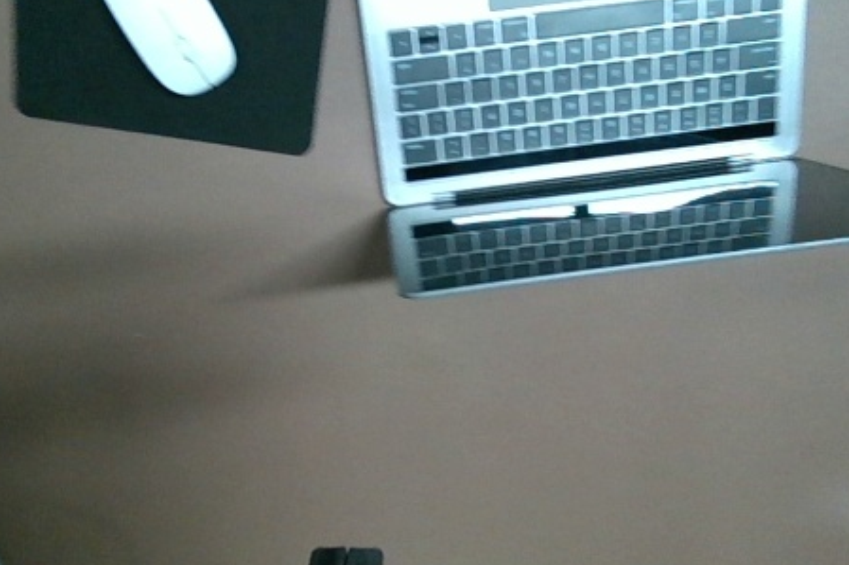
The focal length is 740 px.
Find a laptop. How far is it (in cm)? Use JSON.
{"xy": [583, 21], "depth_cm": 49.5}
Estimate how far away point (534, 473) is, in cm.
61.0
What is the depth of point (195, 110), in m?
0.51
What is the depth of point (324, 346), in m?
0.57
